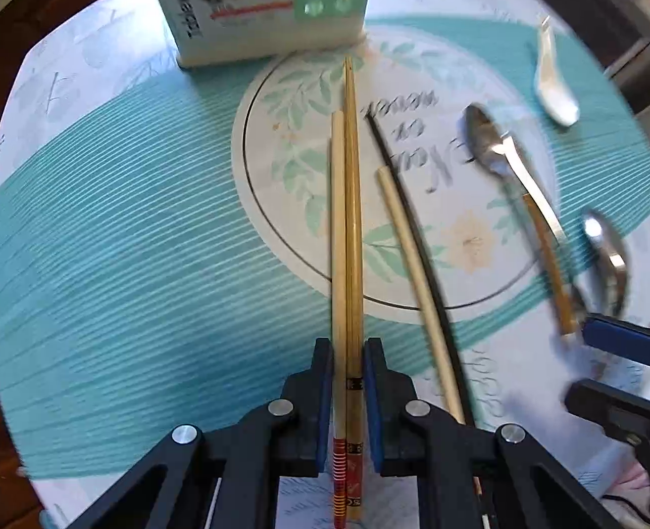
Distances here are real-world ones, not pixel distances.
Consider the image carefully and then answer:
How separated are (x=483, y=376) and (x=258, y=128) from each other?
0.172 meters

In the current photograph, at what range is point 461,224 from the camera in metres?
0.147

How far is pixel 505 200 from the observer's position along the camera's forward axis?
0.495 feet

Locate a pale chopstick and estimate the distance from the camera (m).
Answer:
[417, 281], 0.139 m

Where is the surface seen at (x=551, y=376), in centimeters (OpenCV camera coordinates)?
(12.9, 6.4, 13.4)

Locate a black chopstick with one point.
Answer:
(407,209)

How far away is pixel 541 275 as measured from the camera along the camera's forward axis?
0.144m

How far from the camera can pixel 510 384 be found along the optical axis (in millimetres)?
133

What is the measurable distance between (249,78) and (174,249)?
10.8 cm

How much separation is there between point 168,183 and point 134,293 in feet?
0.191

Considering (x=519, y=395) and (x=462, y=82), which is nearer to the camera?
(x=519, y=395)

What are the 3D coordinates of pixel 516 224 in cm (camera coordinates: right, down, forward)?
(10.6, -2.3, 14.9)

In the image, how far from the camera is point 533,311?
14.0 cm

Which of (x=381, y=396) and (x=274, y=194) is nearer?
(x=381, y=396)

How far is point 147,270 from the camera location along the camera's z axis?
0.135 meters

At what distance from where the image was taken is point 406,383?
9.0cm

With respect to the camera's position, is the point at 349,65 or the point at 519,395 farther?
the point at 349,65

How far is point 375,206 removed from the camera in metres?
0.146
